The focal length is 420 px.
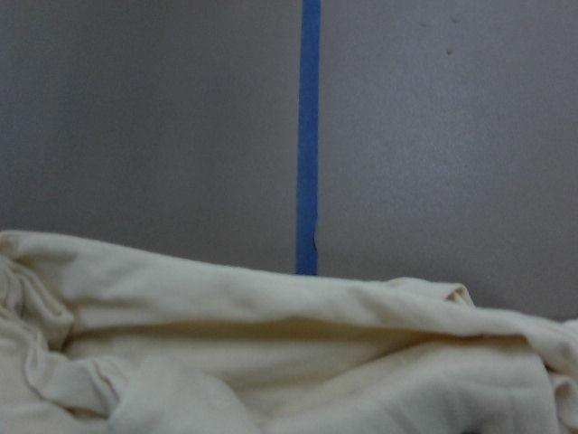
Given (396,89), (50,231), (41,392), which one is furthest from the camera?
(396,89)

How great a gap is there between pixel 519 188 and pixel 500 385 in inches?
3.64

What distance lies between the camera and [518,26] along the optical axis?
0.735ft

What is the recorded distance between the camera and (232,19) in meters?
0.226

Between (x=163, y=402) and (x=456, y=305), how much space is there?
0.115 meters

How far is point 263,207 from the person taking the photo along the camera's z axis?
19.5 cm

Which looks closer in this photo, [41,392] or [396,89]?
[41,392]

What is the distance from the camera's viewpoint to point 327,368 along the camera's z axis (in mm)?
166

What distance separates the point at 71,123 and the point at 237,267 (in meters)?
0.112

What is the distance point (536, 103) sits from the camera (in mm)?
210

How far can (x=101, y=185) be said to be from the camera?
198 mm

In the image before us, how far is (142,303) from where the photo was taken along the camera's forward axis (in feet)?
0.542

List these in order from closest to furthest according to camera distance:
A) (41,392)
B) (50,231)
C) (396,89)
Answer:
1. (41,392)
2. (50,231)
3. (396,89)

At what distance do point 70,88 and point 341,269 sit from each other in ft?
0.541

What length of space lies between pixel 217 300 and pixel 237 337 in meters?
0.017

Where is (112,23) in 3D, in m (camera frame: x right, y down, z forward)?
(-0.096, -0.104, 0.226)

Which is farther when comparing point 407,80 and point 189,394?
point 407,80

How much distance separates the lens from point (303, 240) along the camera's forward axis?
190 mm

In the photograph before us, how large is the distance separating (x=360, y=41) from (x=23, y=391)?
21.8cm

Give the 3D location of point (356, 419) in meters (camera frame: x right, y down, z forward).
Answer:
(0.024, 0.075, 0.153)

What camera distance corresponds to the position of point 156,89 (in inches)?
8.42

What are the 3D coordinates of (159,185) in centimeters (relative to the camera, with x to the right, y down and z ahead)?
(-6.2, -1.4, 19.8)

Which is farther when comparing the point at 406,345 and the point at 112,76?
the point at 112,76
